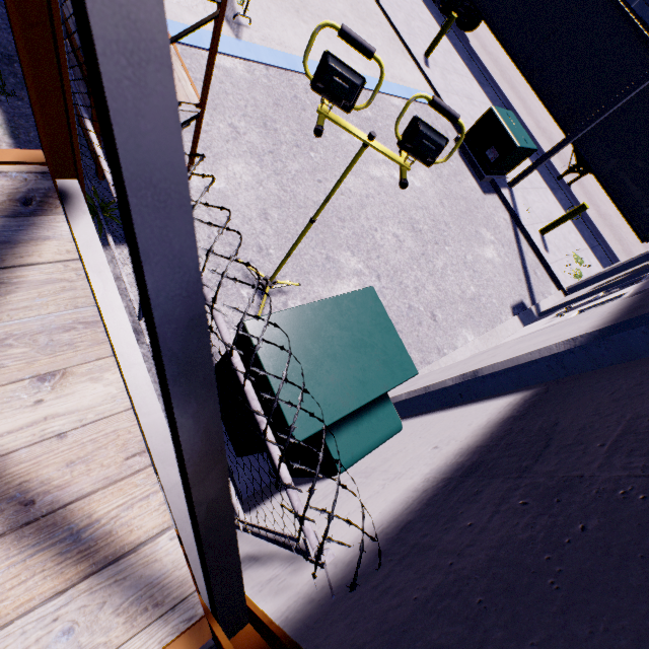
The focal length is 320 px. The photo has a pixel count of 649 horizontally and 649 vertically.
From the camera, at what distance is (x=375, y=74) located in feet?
27.7

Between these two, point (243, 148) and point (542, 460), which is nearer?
point (542, 460)

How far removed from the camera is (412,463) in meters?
1.84

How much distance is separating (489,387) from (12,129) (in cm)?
540

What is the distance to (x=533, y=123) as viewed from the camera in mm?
15180

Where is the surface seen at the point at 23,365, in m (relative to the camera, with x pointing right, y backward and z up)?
(-0.96, -1.03, -0.13)

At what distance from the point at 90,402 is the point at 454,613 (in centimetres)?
120

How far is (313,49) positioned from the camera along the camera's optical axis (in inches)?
290

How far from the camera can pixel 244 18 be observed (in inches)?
253

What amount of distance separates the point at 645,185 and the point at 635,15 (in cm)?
495

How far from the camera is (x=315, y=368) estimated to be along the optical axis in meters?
2.32

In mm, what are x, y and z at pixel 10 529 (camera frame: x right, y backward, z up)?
(-854, -883, -559)

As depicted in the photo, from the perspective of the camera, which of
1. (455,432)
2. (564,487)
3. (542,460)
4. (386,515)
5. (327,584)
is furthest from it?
(455,432)

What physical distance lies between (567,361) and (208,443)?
2.23 meters

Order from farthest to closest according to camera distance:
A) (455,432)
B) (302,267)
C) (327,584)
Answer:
(302,267), (455,432), (327,584)

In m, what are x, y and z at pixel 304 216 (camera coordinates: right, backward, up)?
(-0.31, -5.16, 1.72)

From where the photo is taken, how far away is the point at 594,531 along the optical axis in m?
0.79

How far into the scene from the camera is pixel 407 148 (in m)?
2.41

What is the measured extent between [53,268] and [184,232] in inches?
41.3

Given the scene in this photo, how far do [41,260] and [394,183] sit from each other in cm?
682

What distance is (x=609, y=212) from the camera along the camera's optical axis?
15.5m

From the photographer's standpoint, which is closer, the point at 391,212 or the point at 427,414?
the point at 427,414

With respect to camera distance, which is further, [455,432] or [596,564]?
[455,432]
